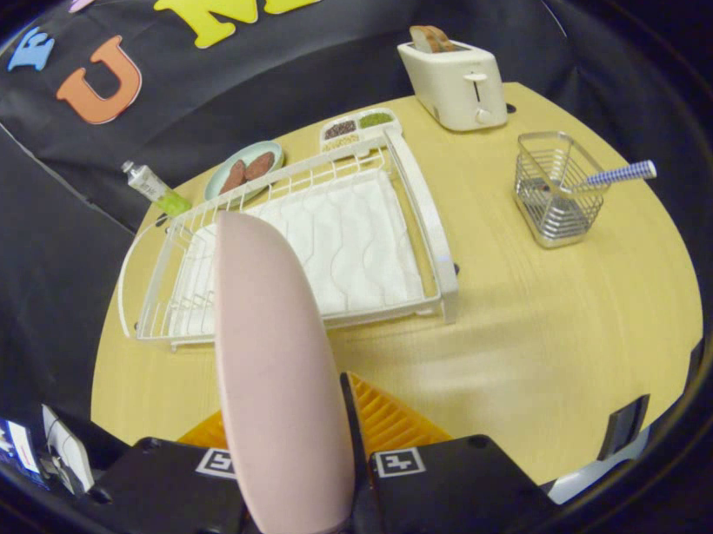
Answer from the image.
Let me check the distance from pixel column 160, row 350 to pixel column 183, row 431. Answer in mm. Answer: about 166 millimetres
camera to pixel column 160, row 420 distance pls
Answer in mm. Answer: about 284 millimetres
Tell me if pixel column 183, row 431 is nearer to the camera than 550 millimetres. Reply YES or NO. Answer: YES
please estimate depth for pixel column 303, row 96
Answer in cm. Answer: about 52.7 centimetres
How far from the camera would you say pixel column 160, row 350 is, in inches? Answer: about 14.1 inches
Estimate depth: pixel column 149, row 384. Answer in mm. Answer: about 328 millimetres
